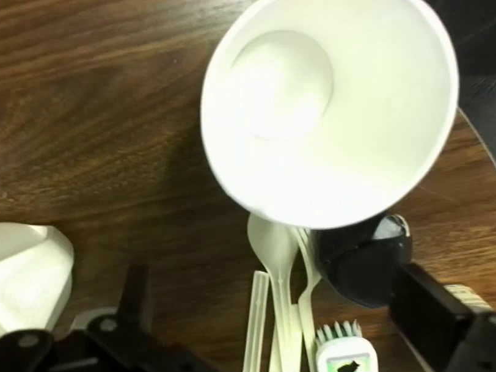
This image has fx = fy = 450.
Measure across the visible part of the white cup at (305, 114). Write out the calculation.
Real size ≈ 9.3 cm
Edge pixels: (200, 114), (455, 114)
Size in pixels = 455 − 200 = 255 px
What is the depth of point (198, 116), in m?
0.27
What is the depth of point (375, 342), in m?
0.32
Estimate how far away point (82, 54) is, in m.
0.26
